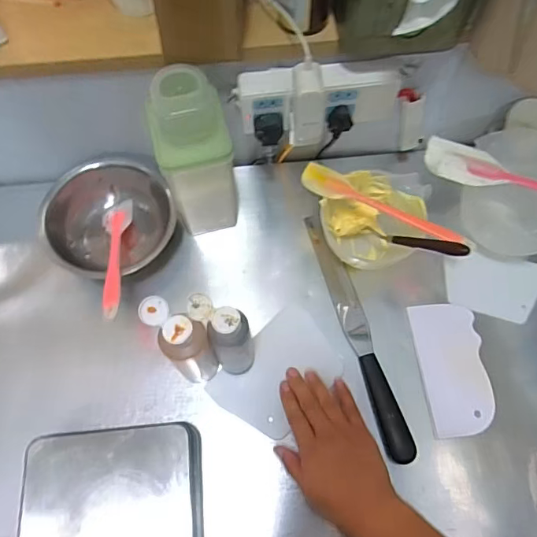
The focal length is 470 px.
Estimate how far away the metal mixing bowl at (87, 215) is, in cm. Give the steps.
Edge pixels: (39, 218), (176, 218)
Actual size ≈ 17.3 cm
Size in the image = 176 − 39 = 137 px
Distance = focal length × actual size / size in the image = 470 × 17.3 / 137 = 59.4 cm
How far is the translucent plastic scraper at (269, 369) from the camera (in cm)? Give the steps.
Edge pixels: (311, 317), (221, 407)
Actual size ≈ 14.9 cm
Size in the image = √((311 − 221)² + (407 − 317)²) = 127 px
Distance = focal length × actual size / size in the image = 470 × 14.9 / 127 = 55.1 cm
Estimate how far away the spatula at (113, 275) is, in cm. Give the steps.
Edge pixels: (119, 204), (114, 317)
Actual size ≈ 13.4 cm
Size in the image = √((119 − 114)² + (317 − 204)²) = 113 px
Distance = focal length × actual size / size in the image = 470 × 13.4 / 113 = 55.7 cm
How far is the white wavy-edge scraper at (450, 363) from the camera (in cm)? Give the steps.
Edge pixels: (438, 304), (469, 436)
Actual size ≈ 15.8 cm
Size in the image = √((469 − 438)² + (436 − 304)²) = 136 px
Distance = focal length × actual size / size in the image = 470 × 15.8 / 136 = 54.6 cm
